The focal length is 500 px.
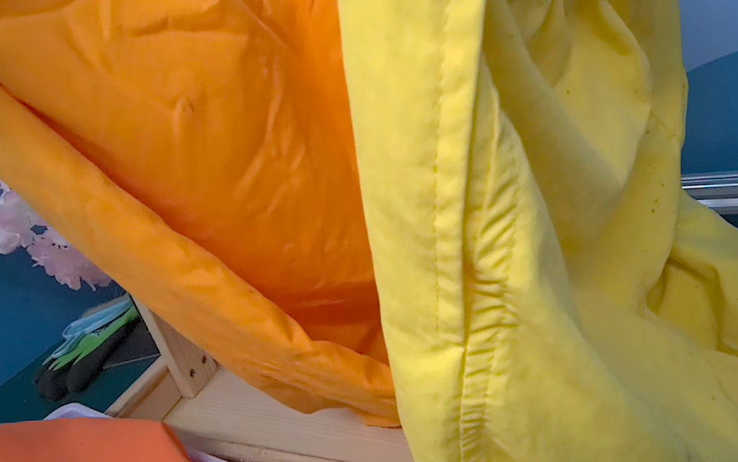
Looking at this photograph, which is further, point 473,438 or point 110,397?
point 110,397

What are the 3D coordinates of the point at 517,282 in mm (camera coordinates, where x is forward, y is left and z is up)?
(138, -41, -14)

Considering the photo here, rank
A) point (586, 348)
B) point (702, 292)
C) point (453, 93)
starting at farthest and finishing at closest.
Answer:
point (702, 292) > point (586, 348) > point (453, 93)

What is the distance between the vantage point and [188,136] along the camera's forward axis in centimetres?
20.4

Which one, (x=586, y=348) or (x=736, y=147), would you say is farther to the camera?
(x=736, y=147)

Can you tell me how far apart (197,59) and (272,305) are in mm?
99

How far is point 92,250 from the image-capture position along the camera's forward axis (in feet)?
0.679

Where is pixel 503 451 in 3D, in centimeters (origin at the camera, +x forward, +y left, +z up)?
(18.9, -5.3, -8.1)

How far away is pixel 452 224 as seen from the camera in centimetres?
13.1

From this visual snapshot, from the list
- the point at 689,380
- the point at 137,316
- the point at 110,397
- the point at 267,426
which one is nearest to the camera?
the point at 689,380

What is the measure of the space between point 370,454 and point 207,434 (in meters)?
0.183

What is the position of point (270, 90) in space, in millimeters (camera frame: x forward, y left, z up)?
(217, 42, 54)

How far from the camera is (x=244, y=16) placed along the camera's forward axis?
21.0cm

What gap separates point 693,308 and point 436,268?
1.160ft

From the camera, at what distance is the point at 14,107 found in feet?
0.640

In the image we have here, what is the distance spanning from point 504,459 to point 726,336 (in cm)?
28.8

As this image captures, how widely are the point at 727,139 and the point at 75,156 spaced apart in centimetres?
55.4

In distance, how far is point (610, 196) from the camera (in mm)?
233

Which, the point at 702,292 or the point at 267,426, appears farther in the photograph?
the point at 267,426

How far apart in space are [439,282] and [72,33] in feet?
0.541

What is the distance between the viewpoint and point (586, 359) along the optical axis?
165mm

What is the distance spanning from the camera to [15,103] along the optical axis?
0.197 metres

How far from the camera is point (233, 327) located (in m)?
0.214
